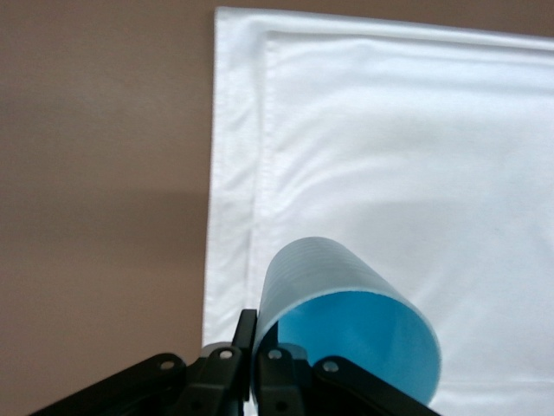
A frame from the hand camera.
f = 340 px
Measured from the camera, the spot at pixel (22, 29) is 27.7 cm away.
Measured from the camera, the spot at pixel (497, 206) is 32.7 cm away.
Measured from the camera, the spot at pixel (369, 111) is 29.8 cm away.
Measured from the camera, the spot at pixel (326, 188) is 31.7 cm away.
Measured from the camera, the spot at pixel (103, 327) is 35.3 cm away.
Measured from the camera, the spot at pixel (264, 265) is 33.7 cm away.
